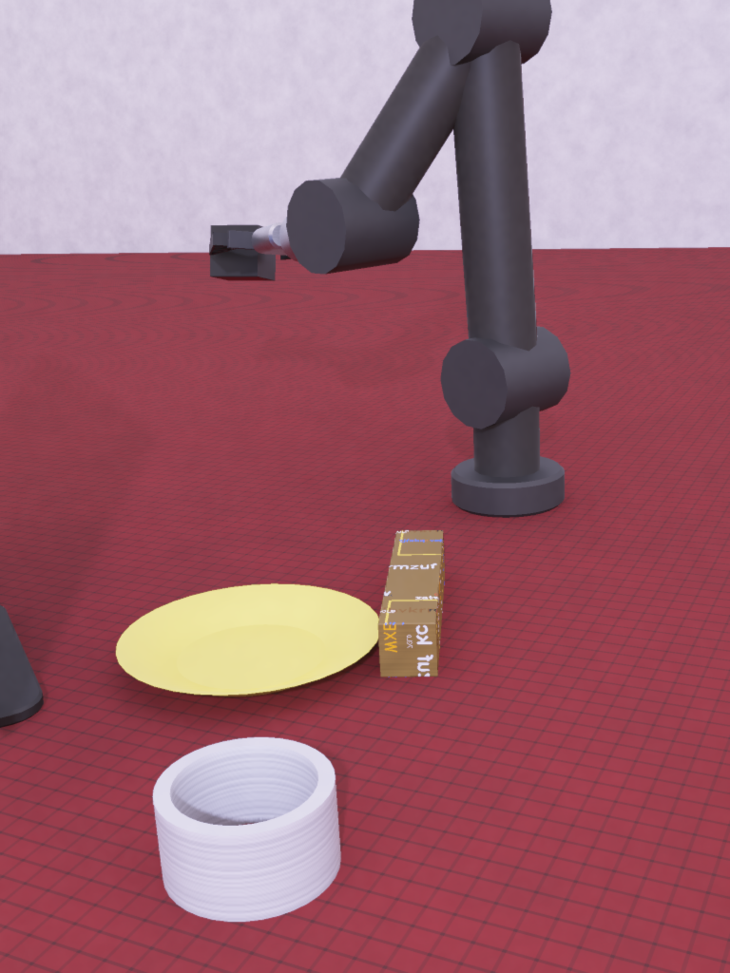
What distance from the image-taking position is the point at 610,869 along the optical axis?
0.578 metres

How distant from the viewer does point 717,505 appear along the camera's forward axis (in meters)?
1.115

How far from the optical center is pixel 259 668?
0.814m

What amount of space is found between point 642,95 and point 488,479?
2.564 metres

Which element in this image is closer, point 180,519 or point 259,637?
point 259,637

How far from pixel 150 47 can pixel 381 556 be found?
3454mm

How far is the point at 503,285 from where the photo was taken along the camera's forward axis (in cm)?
107.2

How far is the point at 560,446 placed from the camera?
4.438 ft

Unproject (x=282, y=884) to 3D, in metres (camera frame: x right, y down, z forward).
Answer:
(-0.040, 0.193, 0.555)

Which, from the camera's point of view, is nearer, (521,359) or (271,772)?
(271,772)

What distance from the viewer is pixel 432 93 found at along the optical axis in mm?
1031

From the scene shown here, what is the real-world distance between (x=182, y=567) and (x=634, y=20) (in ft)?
9.201

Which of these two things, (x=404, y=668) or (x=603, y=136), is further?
(x=603, y=136)

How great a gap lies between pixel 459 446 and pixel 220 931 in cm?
88.8

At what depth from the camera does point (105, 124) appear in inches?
164.17

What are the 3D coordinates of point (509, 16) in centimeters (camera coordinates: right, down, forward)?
(12.7, -41.4, 100.8)

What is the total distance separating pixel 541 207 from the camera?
11.627 feet
